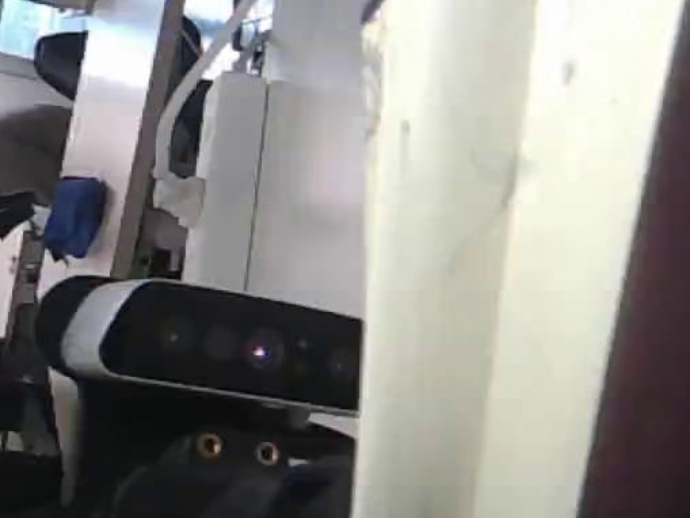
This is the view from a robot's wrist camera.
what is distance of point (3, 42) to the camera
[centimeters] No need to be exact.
I'd estimate 445cm.
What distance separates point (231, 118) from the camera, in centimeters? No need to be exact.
That's 84cm.
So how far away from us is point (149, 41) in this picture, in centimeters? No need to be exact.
Roughly 177cm from the viewpoint.
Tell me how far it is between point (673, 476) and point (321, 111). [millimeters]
Around 644mm.
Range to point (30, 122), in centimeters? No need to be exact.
It's about 363cm away.
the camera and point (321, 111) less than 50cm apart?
No.
